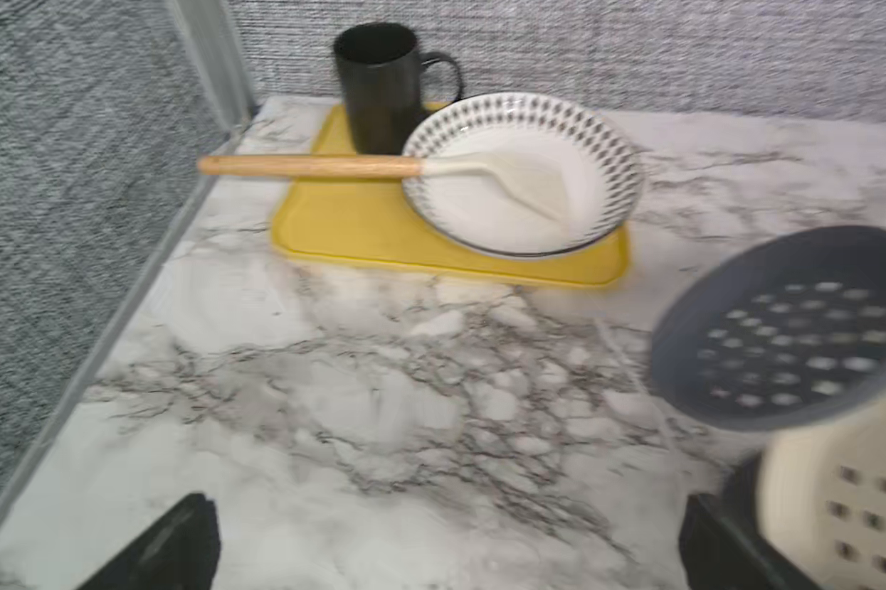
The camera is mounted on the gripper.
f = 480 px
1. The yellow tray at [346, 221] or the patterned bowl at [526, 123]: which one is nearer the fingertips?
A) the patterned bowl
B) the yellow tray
B
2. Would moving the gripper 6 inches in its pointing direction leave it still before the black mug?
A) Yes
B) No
A
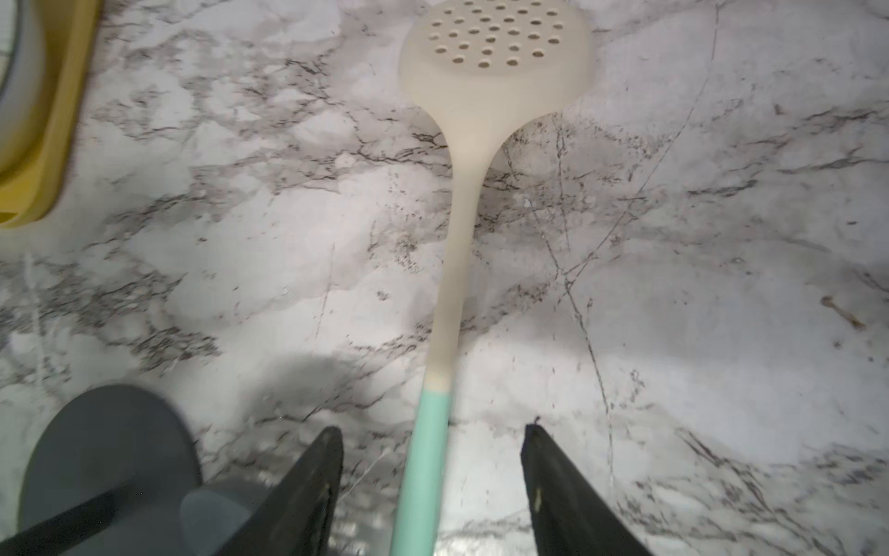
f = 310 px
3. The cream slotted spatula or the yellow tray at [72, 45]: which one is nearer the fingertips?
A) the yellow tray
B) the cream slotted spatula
B
